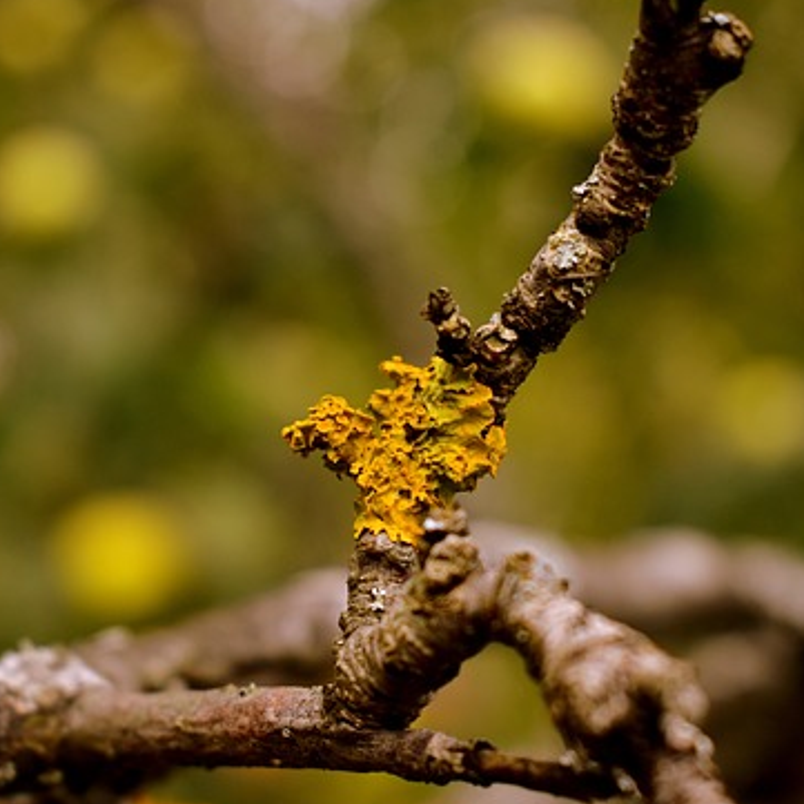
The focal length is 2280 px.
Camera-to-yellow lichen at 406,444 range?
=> 0.361 meters
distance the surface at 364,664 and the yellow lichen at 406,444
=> 0.047 meters
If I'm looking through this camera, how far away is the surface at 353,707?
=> 0.330 meters
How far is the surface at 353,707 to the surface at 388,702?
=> 0.006 meters
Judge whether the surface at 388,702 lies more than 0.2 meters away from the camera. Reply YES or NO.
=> YES
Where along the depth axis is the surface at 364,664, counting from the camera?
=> 0.327 meters
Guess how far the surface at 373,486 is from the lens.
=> 0.358 meters
